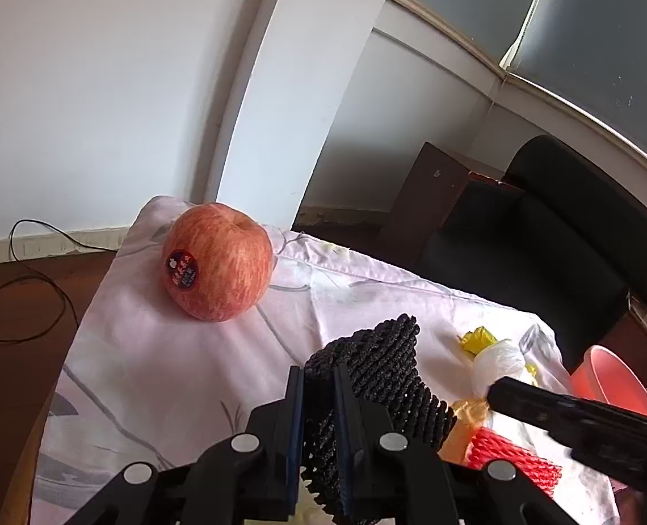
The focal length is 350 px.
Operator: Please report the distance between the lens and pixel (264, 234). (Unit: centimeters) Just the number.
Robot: 24.8
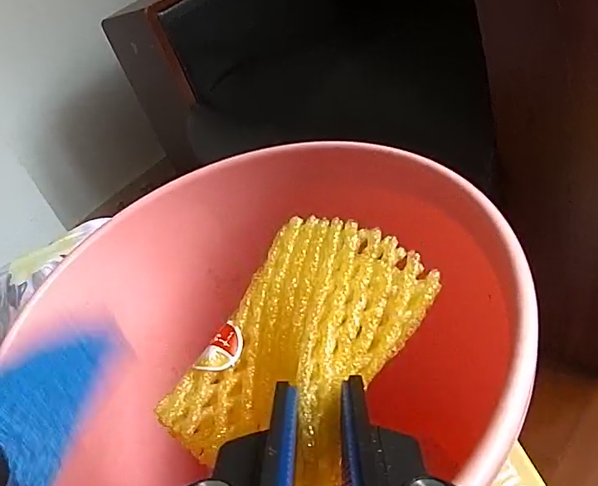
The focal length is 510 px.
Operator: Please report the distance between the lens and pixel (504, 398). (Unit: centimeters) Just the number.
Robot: 11.6
